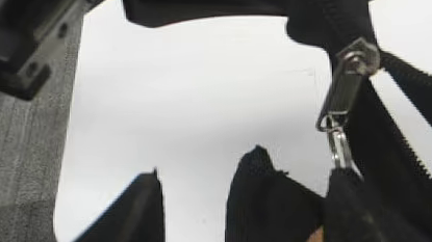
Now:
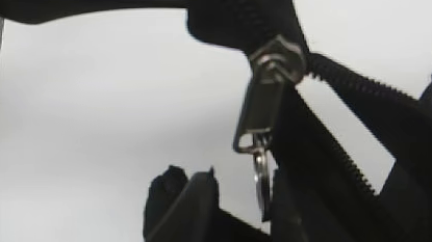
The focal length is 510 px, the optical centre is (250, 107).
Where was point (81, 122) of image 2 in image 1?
[150, 122]
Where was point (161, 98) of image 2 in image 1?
[222, 103]
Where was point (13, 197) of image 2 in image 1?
[89, 187]
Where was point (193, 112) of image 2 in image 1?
[251, 117]
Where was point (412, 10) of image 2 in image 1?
out of view
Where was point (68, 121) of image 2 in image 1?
[138, 121]
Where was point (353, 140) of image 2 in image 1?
hidden
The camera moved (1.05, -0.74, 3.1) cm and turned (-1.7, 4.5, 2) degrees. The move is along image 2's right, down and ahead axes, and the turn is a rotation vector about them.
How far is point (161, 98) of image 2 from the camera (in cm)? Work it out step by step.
Match in image 1: (222, 103)
Lens distortion: small
Corrected for the turn = (222, 103) rotated by (1.7, -4.5, -2) degrees = (181, 89)
Shift in x = 181 - 161 = 20 px
Pixels from centre = 181 - 250 = -69 px
Depth = (focal length * move right - pixels from centre * move ahead) / shift = (510 * 1.05 - (-69) * 3.1) / 20 = (535.5 - (-213.9)) / 20 = 749.4 / 20 = 37.5 cm
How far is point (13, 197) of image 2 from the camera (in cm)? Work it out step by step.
Match in image 1: (89, 187)
Lens distortion: small
Corrected for the turn = (89, 187) rotated by (1.7, -4.5, -2) degrees = (47, 180)
Shift in x = 47 - 13 = 34 px
Pixels from centre = 47 - 250 = -203 px
Depth = (focal length * move right - pixels from centre * move ahead) / shift = (510 * 1.05 - (-203) * 3.1) / 34 = (535.5 - (-629.3)) / 34 = 1164.8 / 34 = 34.3 cm
